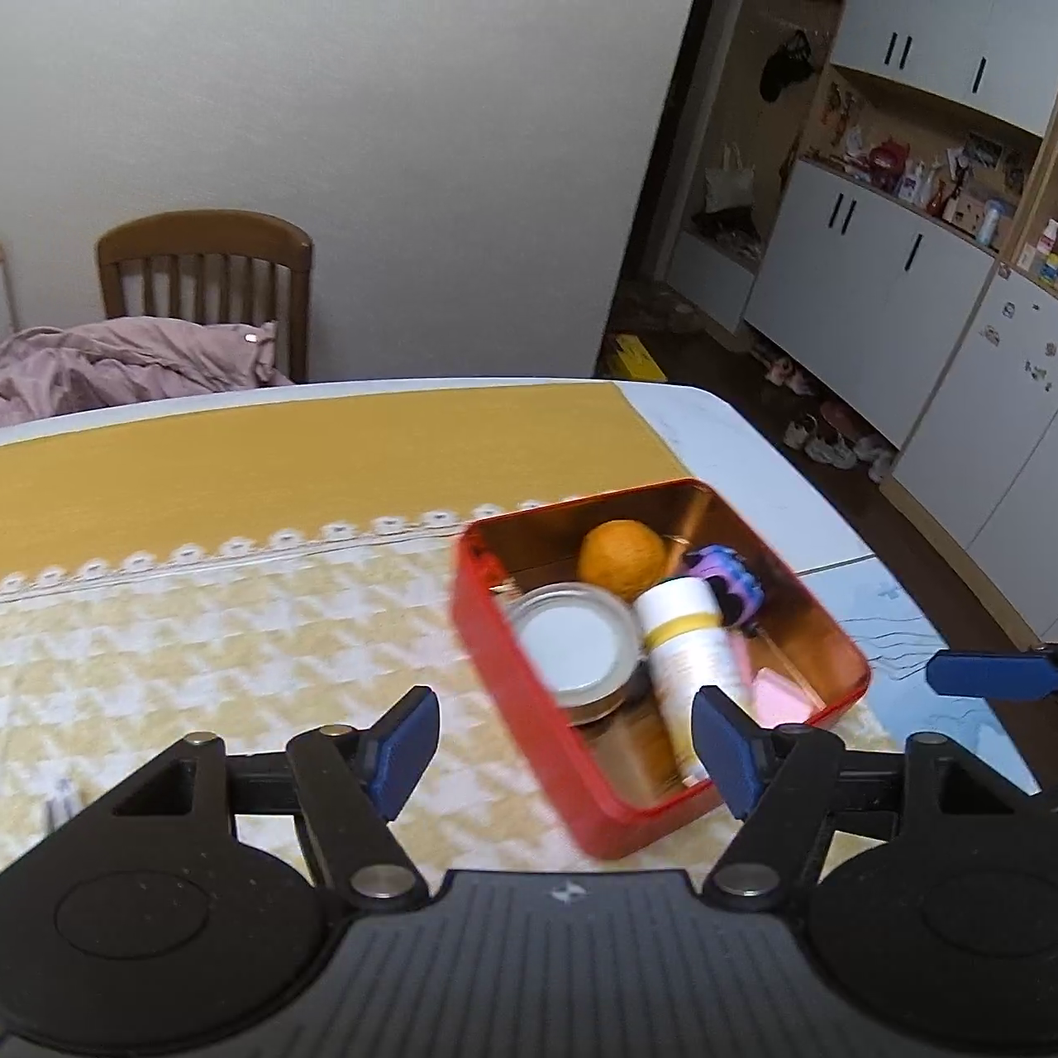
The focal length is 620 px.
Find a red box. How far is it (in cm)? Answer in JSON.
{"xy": [528, 550], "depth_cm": 37.2}
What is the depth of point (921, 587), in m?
1.707
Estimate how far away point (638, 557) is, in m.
0.349
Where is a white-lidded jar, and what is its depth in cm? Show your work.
Position in the image: (679, 617)
Edges: (654, 690), (736, 663)
Apparent size = sqrt((736 - 654)^2 + (690 - 663)^2) = 86 px
Real size: about 4.5 cm
Distance = focal length * real size / apparent size = 620 * 4.5 / 86 = 32.4 cm
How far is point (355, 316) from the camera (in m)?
1.113
